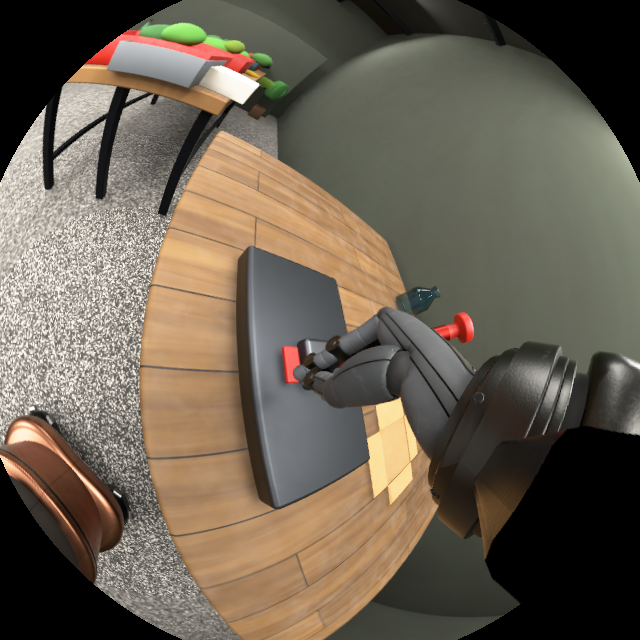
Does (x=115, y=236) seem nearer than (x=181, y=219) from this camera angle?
No

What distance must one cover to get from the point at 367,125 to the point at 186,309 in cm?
187.1

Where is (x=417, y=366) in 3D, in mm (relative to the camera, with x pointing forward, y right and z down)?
(68, 34, 16)

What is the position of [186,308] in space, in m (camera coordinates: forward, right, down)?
(0.203, -0.150, -0.013)

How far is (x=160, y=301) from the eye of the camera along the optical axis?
0.594 feet

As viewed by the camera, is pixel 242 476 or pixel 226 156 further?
pixel 226 156

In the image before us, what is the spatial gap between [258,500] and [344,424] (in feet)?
0.495

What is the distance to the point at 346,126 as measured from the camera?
1.307 m

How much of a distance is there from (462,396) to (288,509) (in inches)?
10.69

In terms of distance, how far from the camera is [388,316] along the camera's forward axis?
0.346ft

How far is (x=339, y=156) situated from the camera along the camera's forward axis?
4.263ft

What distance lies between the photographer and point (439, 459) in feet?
0.136

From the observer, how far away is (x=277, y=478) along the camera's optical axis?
0.539 feet

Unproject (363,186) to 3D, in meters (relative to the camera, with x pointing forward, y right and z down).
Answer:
(1.092, 0.268, -0.821)

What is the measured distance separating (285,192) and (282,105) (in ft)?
15.847

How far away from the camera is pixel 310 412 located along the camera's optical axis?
22.7cm

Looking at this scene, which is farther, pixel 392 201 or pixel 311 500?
pixel 392 201

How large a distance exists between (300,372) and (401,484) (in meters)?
0.452

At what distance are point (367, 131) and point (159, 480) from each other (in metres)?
1.959

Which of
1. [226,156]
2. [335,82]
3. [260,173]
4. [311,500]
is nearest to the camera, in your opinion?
[311,500]

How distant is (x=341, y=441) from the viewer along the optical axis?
0.796ft

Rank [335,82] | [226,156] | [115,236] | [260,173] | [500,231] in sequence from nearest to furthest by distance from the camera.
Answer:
[226,156] < [260,173] < [500,231] < [115,236] < [335,82]

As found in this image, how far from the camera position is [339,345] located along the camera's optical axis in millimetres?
130
